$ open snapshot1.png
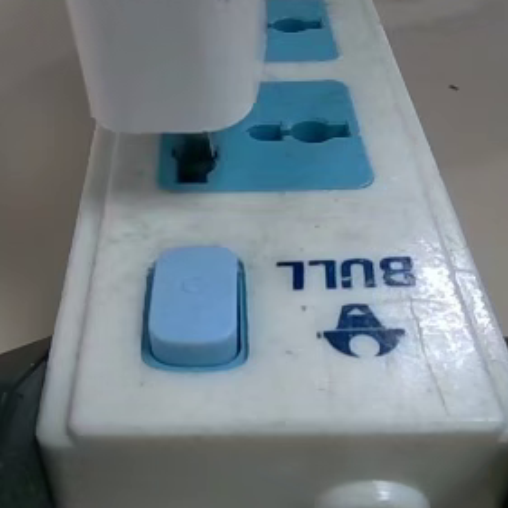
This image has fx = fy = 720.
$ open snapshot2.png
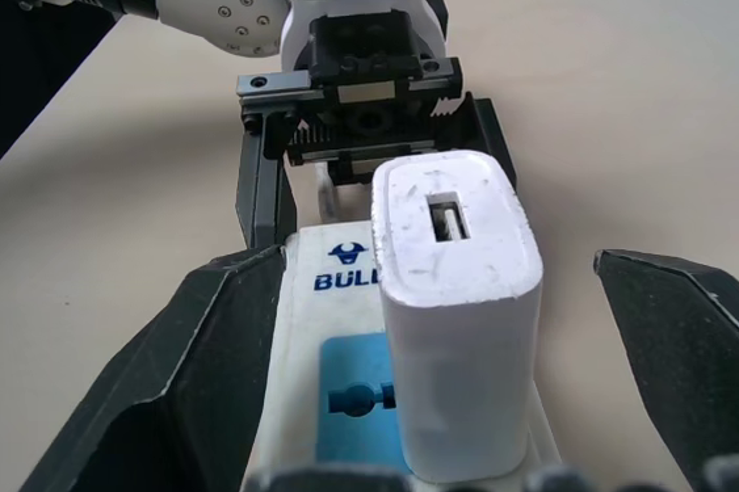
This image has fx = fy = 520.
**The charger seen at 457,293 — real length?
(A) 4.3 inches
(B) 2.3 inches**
B

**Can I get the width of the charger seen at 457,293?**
0.9 inches

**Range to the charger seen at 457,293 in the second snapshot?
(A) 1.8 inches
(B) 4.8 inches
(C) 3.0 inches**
C

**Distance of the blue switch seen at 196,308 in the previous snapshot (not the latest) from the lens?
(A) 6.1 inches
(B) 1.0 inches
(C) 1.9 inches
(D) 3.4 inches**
D

